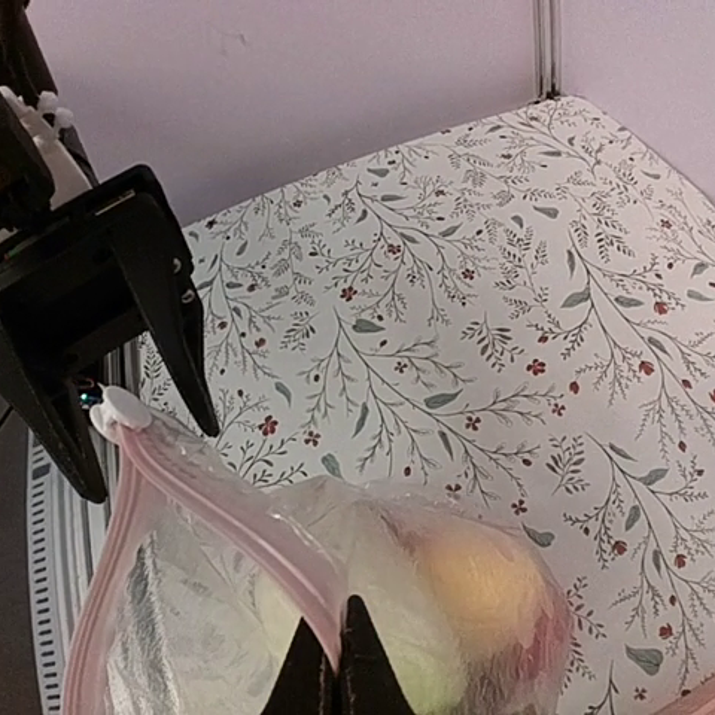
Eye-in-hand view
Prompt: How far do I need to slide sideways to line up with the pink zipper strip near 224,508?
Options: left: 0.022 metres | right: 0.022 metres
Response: left: 0.022 metres

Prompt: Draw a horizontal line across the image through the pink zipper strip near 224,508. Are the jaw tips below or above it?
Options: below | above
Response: below

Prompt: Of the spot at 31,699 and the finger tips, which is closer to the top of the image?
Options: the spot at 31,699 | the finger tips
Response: the finger tips

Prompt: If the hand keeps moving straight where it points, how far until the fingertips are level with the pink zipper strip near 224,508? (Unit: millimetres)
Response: 14 millimetres

